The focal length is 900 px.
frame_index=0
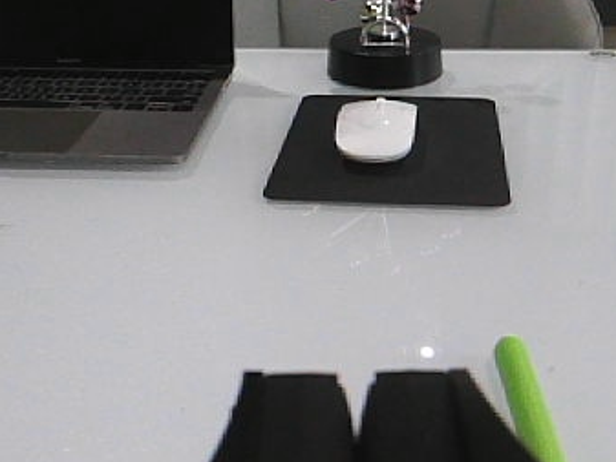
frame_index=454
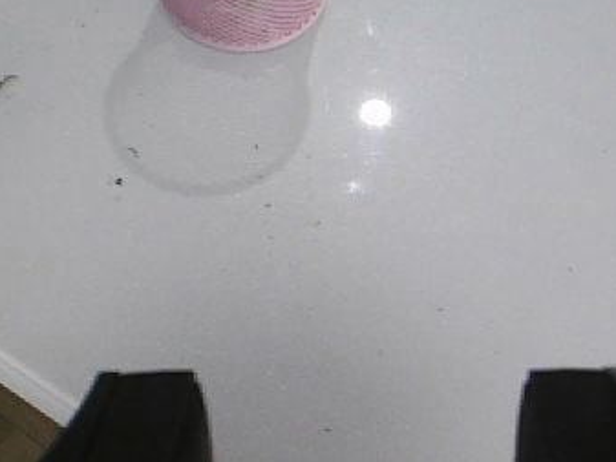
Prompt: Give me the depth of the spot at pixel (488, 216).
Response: About 39.2 centimetres

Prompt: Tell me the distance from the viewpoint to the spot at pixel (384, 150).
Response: About 40.4 centimetres

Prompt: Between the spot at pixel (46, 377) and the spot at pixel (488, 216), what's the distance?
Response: About 19.4 centimetres

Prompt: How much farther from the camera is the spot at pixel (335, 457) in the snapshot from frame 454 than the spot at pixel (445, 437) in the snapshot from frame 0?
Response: 24.3 centimetres

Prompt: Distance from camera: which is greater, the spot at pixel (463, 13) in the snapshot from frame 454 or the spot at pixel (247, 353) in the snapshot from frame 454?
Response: The spot at pixel (463, 13) in the snapshot from frame 454

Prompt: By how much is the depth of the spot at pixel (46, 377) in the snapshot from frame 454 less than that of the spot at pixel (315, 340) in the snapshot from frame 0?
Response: 9.4 centimetres

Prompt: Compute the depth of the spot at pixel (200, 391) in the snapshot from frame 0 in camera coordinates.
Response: About 41.8 centimetres

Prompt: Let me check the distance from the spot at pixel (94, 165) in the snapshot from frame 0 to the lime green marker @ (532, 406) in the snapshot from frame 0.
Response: About 37.8 centimetres

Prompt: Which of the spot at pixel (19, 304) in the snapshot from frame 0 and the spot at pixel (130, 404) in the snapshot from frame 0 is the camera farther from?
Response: The spot at pixel (19, 304) in the snapshot from frame 0

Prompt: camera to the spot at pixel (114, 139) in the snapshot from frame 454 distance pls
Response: About 40.2 centimetres

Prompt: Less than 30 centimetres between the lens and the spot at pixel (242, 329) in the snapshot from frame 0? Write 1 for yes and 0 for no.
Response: 0

